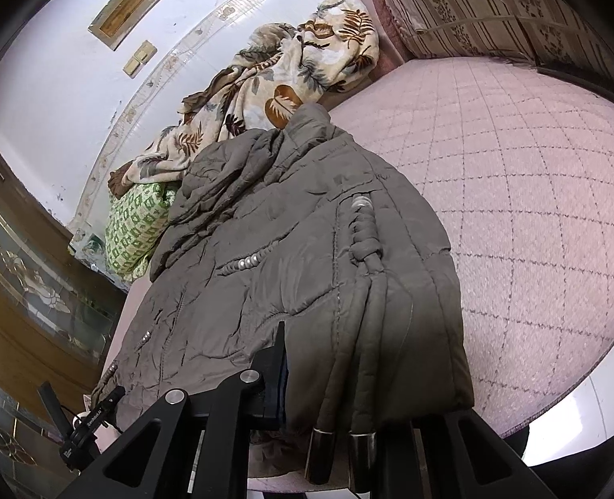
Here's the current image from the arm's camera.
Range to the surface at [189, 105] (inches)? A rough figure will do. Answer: 28 in
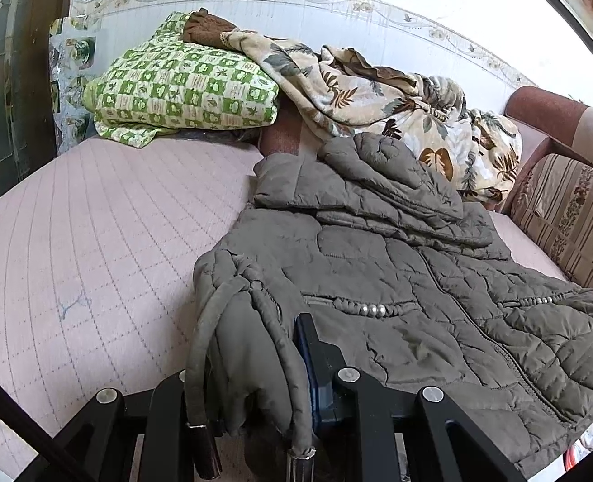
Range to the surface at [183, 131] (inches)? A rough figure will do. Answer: 26 in
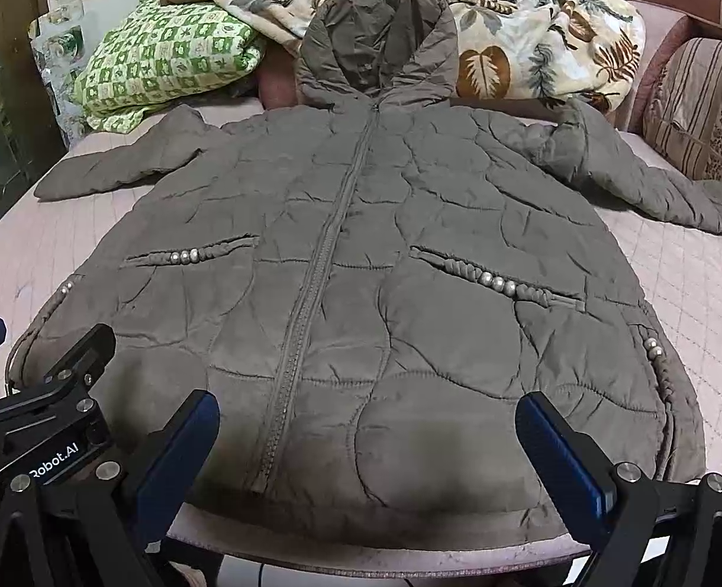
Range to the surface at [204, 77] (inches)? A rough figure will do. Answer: 23 in
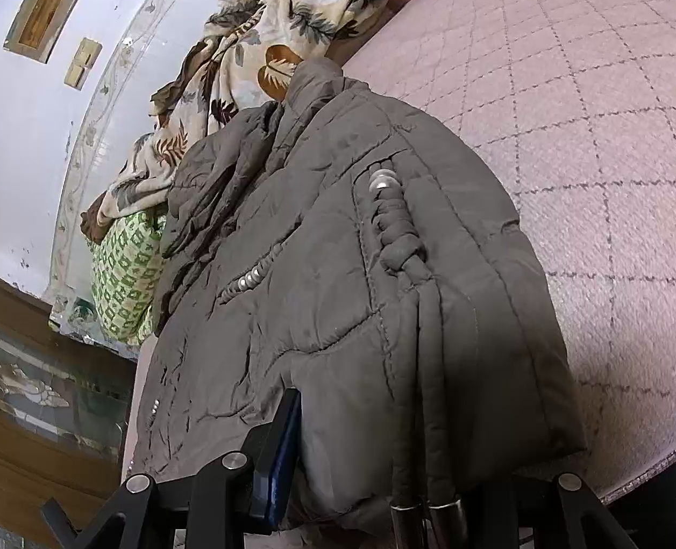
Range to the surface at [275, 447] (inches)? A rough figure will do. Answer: 3 in
